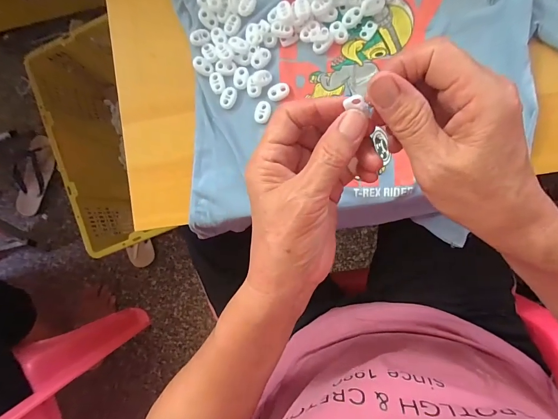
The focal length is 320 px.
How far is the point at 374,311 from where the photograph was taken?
381mm

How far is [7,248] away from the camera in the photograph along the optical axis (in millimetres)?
933

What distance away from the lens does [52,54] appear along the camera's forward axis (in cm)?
69.7

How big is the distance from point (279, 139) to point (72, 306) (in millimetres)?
1021

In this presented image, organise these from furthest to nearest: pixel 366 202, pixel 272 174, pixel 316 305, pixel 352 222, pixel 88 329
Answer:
pixel 88 329
pixel 316 305
pixel 352 222
pixel 366 202
pixel 272 174

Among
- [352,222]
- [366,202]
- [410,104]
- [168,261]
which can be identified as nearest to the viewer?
[410,104]

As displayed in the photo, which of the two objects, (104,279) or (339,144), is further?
(104,279)

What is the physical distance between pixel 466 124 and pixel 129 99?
13.21 inches

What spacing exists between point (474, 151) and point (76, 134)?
0.822 m

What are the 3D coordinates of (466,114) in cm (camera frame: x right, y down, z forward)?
(9.9, -5.0, 17.0)

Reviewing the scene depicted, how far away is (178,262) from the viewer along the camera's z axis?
91.8 cm

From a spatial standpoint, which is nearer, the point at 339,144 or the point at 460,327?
the point at 339,144

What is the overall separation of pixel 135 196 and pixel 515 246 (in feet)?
1.130

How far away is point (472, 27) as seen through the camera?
30.6 cm

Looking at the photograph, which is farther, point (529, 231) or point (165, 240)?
point (165, 240)

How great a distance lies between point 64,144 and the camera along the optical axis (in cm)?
71.1

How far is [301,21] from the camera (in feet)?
1.038

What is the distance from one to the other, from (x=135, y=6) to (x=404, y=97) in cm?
33.7

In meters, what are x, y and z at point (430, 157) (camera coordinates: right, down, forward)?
(0.084, -0.029, 0.177)

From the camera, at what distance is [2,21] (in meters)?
1.015

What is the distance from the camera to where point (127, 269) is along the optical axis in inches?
36.02

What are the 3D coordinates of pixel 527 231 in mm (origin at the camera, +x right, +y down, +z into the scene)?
(140, 13, 181)

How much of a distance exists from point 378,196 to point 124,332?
2.605 feet
